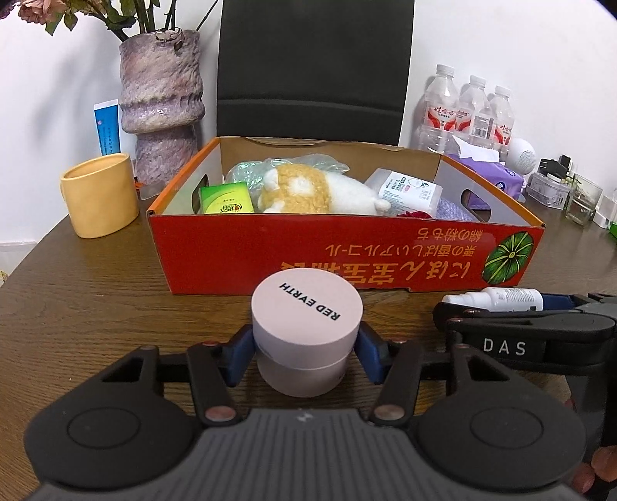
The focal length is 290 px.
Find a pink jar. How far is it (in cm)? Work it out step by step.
Pixel: (307, 328)
Edge pixels: (252, 333), (357, 333)
Apparent size = 357 − 252 = 105 px
True size ≈ 4.8 cm
Depth = focal length × true size ÷ apparent size = 290 × 4.8 ÷ 105 = 13.3 cm
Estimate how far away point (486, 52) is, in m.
0.38
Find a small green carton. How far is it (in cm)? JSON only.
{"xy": [226, 200], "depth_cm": 26.6}
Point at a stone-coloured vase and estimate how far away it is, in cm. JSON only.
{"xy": [162, 100], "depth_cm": 31.1}
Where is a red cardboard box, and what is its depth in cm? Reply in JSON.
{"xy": [347, 254], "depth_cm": 19.5}
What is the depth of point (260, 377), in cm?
15.7
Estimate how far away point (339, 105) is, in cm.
34.1
